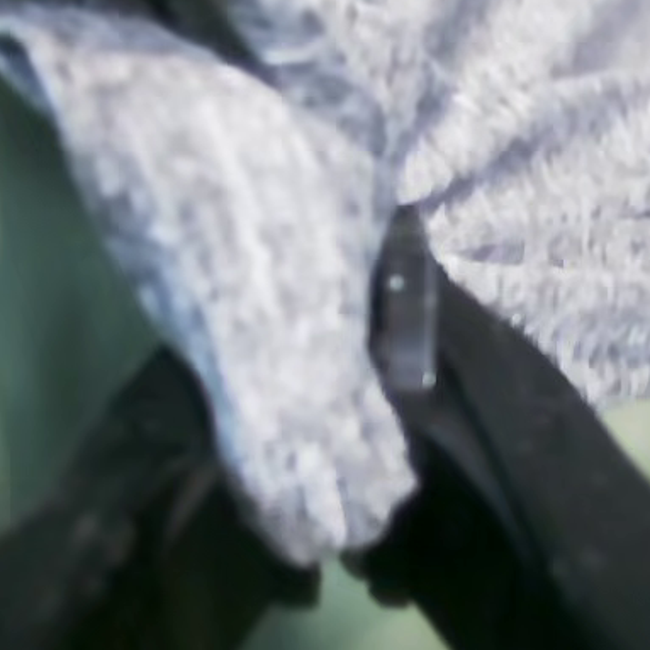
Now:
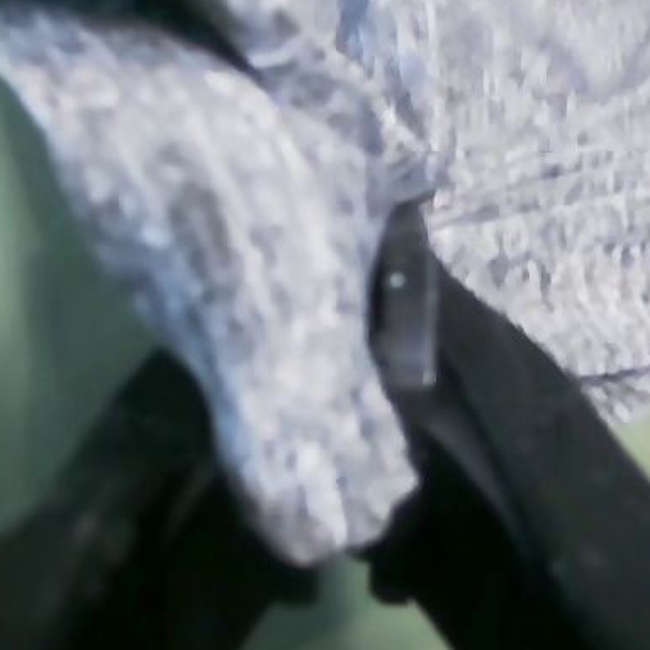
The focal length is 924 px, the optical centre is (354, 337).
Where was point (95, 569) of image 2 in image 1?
on the gripper
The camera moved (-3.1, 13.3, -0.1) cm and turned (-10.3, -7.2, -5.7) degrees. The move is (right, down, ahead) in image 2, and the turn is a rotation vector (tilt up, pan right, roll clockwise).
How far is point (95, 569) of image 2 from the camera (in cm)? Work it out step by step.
Same point in image 1: it moves with the camera, so can't triangulate
Depth: about 6.8 cm
